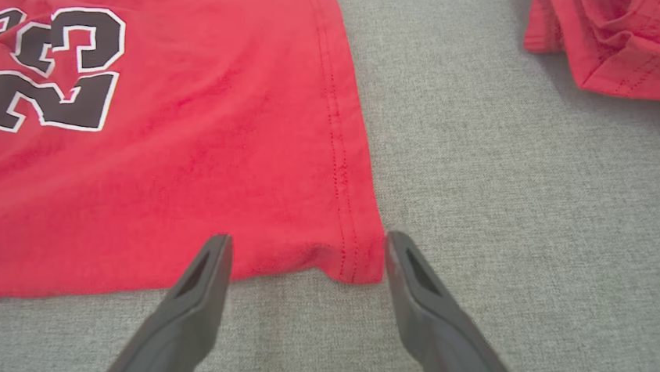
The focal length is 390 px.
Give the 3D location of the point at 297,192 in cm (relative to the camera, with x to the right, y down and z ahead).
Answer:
(-1.5, 0.3, 17.6)

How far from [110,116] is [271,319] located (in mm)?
151

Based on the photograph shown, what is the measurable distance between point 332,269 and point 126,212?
102 millimetres

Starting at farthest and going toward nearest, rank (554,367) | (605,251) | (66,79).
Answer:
(66,79) → (605,251) → (554,367)

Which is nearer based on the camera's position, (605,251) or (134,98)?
(605,251)

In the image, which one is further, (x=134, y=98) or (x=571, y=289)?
(x=134, y=98)

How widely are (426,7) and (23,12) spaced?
272mm

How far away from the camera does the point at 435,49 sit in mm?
235

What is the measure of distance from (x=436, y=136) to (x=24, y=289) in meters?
0.21

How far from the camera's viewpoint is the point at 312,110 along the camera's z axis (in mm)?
210

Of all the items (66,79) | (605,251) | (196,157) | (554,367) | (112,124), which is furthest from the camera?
(66,79)

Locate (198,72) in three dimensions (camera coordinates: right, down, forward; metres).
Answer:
(-0.077, -0.066, 0.229)

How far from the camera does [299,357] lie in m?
0.14

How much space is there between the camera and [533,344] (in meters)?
0.14

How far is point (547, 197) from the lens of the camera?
173 millimetres

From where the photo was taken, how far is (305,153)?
193mm

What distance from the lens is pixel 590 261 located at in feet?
0.51

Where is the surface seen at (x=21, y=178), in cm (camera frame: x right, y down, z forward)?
(-16.3, -0.4, 19.5)

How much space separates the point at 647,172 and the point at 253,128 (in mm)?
191

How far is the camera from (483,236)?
165 mm

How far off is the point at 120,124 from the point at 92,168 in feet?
0.10

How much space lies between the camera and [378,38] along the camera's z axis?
246 mm

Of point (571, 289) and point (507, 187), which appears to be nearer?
point (571, 289)
